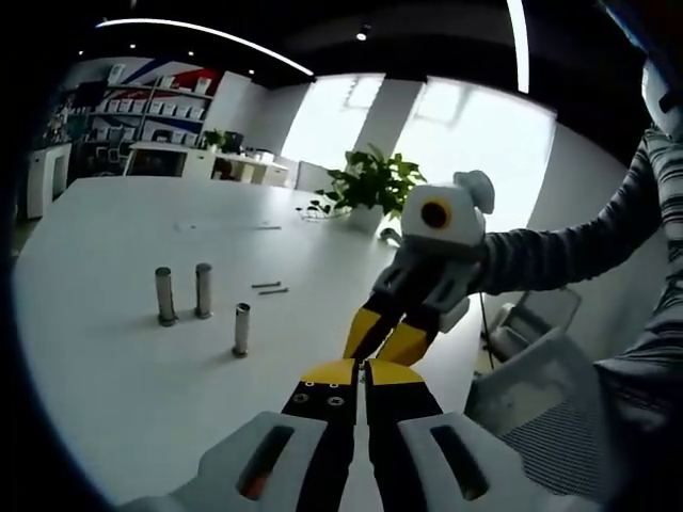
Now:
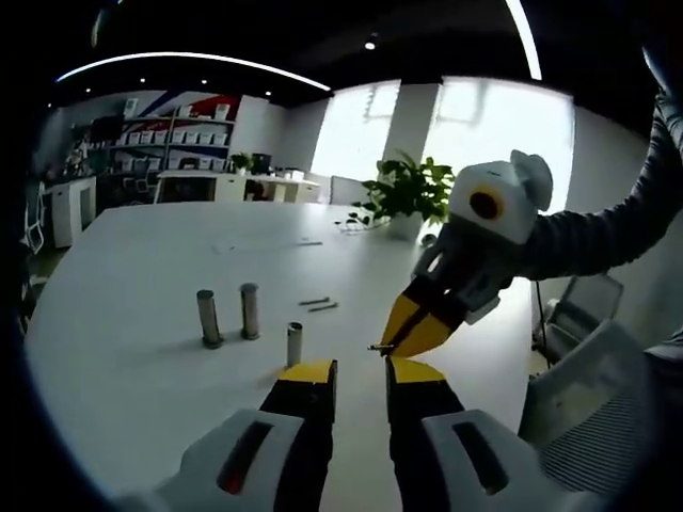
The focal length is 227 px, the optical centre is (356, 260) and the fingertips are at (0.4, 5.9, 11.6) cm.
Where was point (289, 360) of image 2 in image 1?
[237, 340]
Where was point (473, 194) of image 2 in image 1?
[425, 205]
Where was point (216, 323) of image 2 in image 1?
[171, 301]
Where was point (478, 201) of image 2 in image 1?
[429, 212]
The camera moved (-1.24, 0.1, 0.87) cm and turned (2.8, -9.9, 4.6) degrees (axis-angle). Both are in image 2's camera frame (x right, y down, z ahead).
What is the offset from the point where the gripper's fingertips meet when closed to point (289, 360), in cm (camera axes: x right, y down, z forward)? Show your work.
In image 1: (237, 340)
Lens distortion: too large to triangulate
Estimated depth ≈ 19.8 cm
Right of the camera ≈ -6.5 cm
Down from the camera ≈ 9.6 cm
Offset = (right, down, depth) - fingertips = (-6.5, 9.6, 19.8) - (0.4, 5.9, 11.6) = (-6.9, 3.7, 8.2) cm
Between the fingers? no
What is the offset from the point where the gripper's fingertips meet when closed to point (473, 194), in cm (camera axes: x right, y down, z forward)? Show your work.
In image 1: (425, 205)
Lens distortion: too large to triangulate
Estimated depth ≈ 14.4 cm
Right of the camera ≈ 8.5 cm
Down from the camera ≈ -4.8 cm
Offset = (right, down, depth) - fingertips = (8.5, -4.8, 14.4) - (0.4, 5.9, 11.6) = (8.1, -10.7, 2.8) cm
Between the fingers? no
